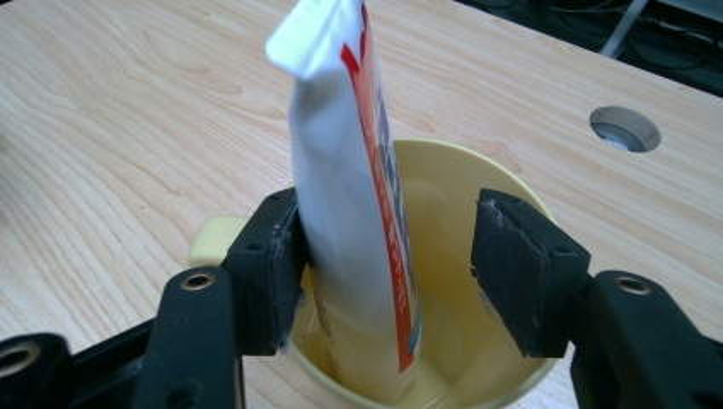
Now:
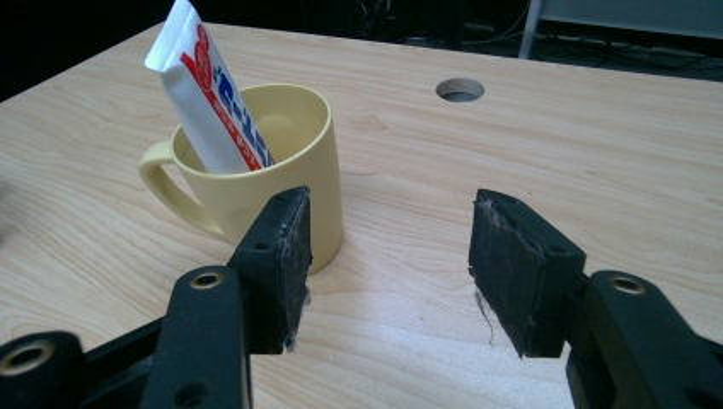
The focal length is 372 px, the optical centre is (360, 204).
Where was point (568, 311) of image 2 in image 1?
on the gripper
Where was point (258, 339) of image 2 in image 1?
on the gripper
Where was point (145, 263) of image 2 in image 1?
hidden
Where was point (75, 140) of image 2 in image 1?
[95, 85]
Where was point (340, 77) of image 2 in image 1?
[454, 66]
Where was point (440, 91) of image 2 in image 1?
[591, 120]
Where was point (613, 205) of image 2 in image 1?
out of view
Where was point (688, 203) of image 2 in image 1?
out of view
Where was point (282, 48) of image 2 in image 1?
[375, 0]
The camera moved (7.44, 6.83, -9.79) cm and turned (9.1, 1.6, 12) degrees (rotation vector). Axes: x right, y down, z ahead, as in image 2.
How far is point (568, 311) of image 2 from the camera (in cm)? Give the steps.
Match in image 1: it moves with the camera, so can't triangulate
Depth ~ 7.2 cm
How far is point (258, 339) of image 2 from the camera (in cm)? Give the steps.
Match in image 1: it moves with the camera, so can't triangulate
Depth ~ 7.6 cm
